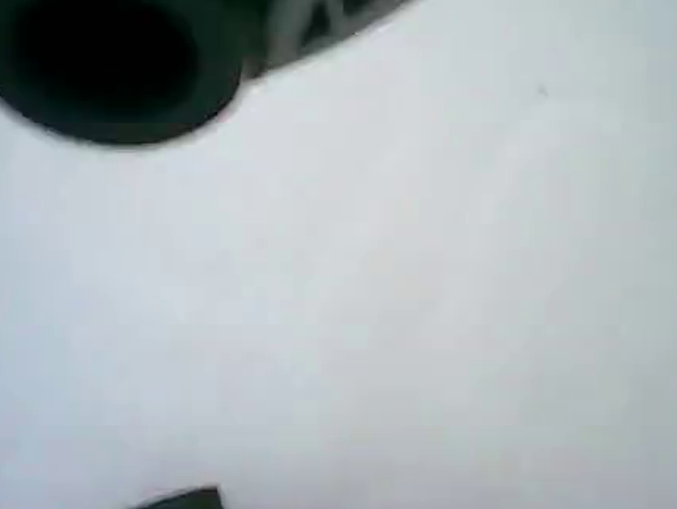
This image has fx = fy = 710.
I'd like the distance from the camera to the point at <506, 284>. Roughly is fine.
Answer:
roughly 0.26 m
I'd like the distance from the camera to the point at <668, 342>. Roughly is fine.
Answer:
roughly 0.26 m
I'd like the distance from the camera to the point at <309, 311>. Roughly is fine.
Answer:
roughly 0.26 m
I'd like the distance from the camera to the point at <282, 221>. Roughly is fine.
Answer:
roughly 0.26 m
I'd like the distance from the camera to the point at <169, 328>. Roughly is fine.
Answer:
roughly 0.26 m
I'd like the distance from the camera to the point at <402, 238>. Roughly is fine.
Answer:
roughly 0.26 m
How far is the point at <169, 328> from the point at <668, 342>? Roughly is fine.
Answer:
roughly 0.19 m
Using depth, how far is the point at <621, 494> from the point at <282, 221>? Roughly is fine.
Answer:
roughly 0.17 m
